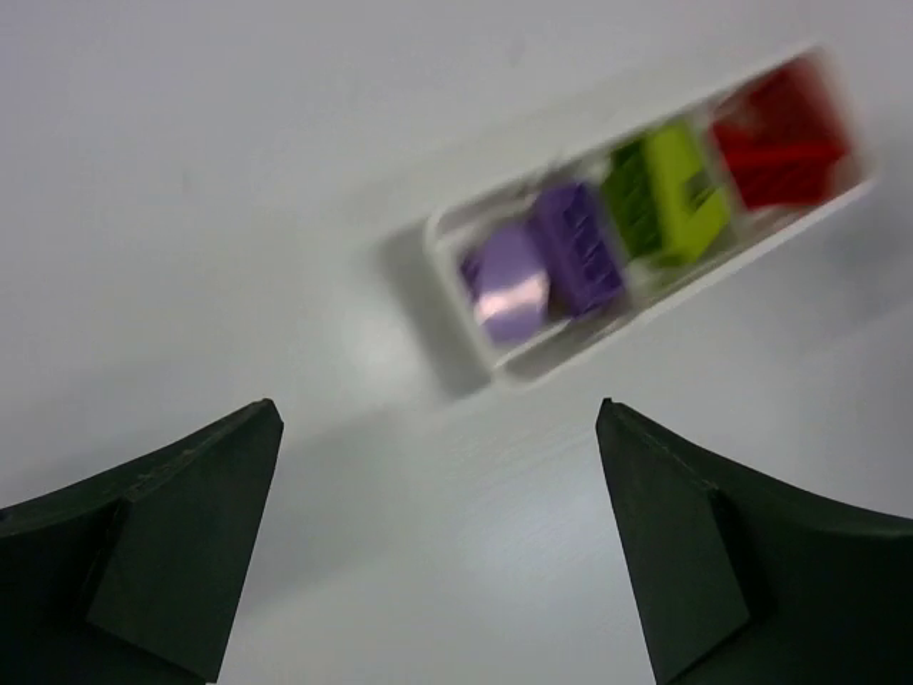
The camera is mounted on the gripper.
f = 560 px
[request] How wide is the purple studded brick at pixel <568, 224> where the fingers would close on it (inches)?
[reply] Maybe 1.3 inches.
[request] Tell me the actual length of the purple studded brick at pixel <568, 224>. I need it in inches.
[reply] Best guess, 2.6 inches.
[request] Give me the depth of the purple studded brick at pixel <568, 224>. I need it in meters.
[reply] Roughly 0.279 meters from the viewpoint.
